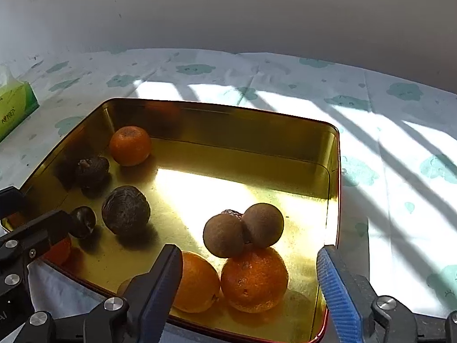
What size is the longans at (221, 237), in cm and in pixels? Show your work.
Physical span ≈ 2.6 cm
Opposite edges: (204, 245), (246, 227)
Apparent span = √((246 - 204)² + (245 - 227)²) = 46 px
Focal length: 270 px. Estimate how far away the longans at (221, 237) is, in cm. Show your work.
Distance = focal length · physical span / apparent span = 270 · 2.6 / 46 = 15.3 cm
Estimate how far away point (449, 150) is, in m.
0.274
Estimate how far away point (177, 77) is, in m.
0.393
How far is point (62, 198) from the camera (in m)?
0.215
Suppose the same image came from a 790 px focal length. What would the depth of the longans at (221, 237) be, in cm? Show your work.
Distance = focal length · physical span / apparent span = 790 · 2.6 / 46 = 44.7 cm
